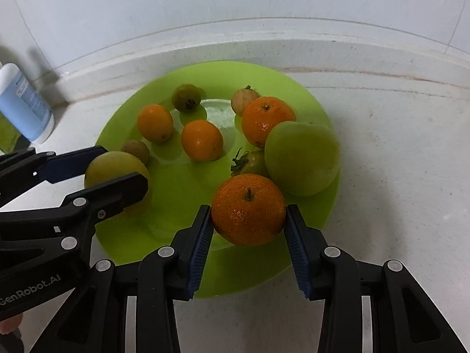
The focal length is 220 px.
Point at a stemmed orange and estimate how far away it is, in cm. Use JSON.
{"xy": [249, 209], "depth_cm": 10.1}
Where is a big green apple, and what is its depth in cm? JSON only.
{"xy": [302, 158], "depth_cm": 11.6}
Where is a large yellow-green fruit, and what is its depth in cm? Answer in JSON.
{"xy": [110, 168], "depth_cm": 12.1}
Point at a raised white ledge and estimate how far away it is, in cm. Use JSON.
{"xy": [245, 46], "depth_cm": 21.4}
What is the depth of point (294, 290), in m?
0.125
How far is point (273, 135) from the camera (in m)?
0.128
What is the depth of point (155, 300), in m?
0.052
